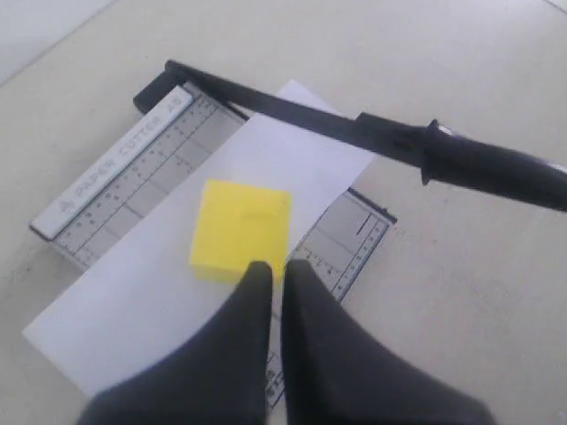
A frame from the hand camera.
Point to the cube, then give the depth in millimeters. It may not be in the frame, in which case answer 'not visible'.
240,229, 295mm
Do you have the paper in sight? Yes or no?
yes
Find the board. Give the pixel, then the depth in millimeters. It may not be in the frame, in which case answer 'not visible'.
123,172, 349mm
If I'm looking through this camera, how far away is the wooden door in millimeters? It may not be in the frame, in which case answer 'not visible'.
not visible
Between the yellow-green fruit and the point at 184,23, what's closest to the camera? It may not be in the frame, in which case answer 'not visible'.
not visible
